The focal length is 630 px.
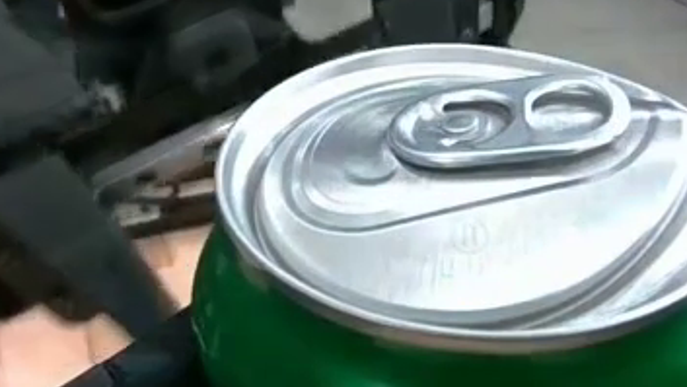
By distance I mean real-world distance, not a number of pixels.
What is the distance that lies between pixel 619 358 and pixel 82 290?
0.410 feet

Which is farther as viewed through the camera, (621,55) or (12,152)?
(621,55)

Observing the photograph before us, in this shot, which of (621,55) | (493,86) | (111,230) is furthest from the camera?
(621,55)

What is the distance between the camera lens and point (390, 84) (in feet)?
0.278

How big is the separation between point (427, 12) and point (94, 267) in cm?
10.1

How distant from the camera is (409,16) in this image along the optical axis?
0.537 ft

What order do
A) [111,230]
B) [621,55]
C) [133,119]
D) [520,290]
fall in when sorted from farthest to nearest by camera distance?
[621,55] > [133,119] > [111,230] > [520,290]

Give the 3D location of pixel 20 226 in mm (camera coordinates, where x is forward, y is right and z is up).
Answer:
(147, -71, -7)

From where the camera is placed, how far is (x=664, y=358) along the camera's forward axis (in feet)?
0.192

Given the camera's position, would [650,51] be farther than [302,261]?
Yes

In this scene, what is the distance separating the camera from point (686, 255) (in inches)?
2.25

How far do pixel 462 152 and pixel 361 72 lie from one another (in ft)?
0.082

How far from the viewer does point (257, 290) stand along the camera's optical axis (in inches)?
2.65

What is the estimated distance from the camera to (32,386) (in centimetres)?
45.2

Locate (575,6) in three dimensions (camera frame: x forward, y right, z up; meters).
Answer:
(2.602, 0.976, 0.787)

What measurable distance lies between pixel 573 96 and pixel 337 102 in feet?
0.097

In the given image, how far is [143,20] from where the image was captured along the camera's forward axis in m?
0.171

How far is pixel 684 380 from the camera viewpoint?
0.198 ft

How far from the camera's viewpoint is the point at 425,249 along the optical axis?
60 millimetres

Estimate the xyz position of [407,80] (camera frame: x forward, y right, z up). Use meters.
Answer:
(0.085, 0.009, 0.015)

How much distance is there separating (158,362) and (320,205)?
29 mm

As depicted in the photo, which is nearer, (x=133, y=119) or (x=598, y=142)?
(x=598, y=142)

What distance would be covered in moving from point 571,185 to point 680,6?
124.70 inches
